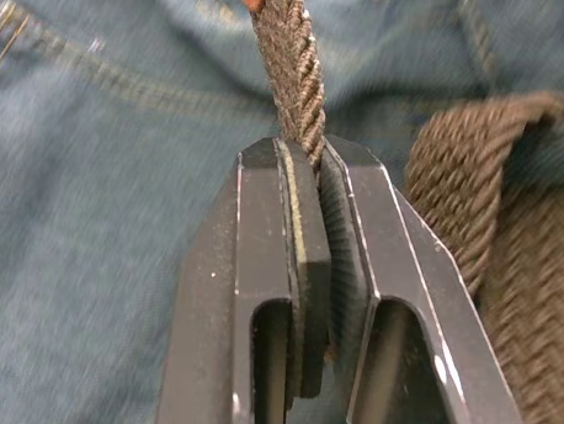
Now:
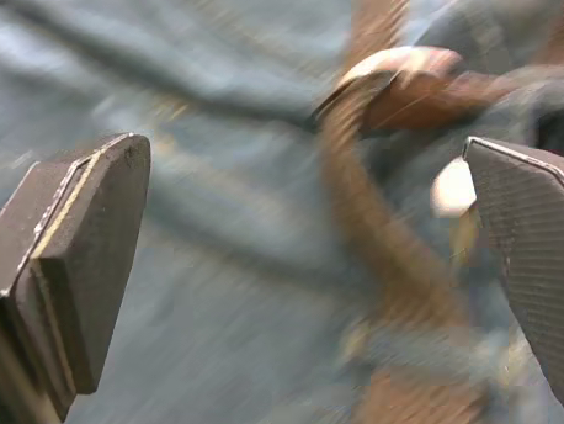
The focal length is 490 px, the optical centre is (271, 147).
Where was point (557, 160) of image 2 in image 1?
on the gripper
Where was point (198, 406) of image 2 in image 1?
hidden
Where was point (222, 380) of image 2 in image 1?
hidden
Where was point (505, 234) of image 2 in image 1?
on the gripper
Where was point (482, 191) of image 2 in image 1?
on the gripper
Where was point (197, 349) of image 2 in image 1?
hidden
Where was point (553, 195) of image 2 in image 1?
on the gripper
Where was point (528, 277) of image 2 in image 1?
on the gripper
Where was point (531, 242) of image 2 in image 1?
on the gripper
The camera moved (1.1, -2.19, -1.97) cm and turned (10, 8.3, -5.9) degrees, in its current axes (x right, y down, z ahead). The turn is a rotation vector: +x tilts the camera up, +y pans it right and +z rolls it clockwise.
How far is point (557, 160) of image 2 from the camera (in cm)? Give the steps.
In image 1: it moves with the camera, so can't triangulate
Estimated depth: about 7.9 cm
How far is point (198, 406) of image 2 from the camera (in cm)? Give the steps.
In image 1: hidden, so can't triangulate
Estimated depth: about 16.1 cm
